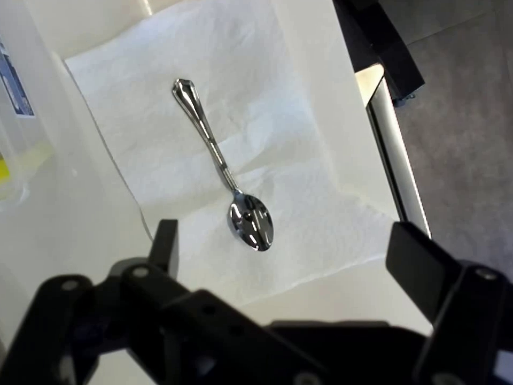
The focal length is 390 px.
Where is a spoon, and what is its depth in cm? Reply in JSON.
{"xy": [249, 214], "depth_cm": 36.0}
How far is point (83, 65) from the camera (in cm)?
34.0
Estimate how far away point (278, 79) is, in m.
0.34
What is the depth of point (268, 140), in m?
0.35
